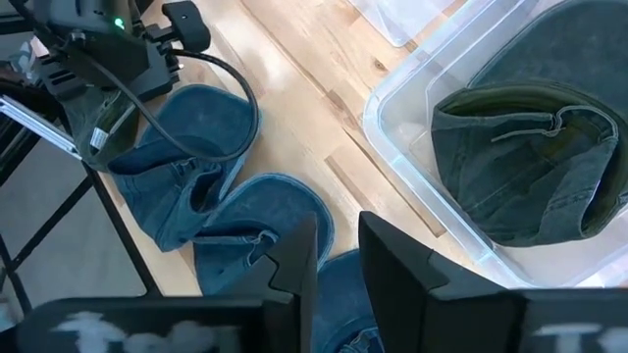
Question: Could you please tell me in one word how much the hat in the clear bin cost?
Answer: Unknown

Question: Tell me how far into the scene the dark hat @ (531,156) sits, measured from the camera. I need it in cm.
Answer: 30.2

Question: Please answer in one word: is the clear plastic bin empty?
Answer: No

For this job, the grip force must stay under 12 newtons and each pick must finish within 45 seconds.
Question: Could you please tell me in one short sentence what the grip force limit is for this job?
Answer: The grip force must stay under 12 newtons.

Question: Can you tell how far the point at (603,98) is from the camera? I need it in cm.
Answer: 26.0

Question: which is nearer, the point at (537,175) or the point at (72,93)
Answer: point at (537,175)

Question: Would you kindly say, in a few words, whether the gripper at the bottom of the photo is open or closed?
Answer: It is open.

